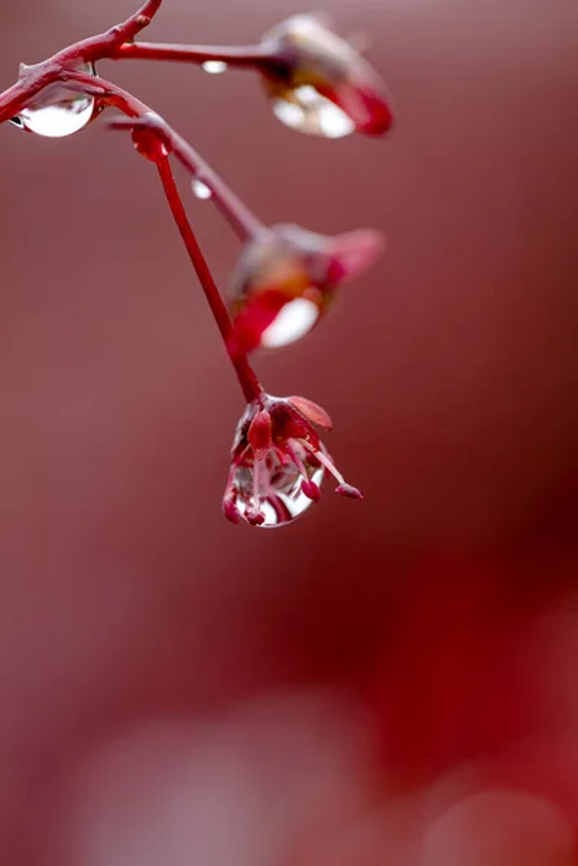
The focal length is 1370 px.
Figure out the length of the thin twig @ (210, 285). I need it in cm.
1.1 centimetres.
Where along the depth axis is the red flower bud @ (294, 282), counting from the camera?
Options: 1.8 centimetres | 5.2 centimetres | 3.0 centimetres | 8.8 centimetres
5.2 centimetres
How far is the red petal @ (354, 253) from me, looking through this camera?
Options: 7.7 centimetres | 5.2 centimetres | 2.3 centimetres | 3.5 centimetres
5.2 centimetres
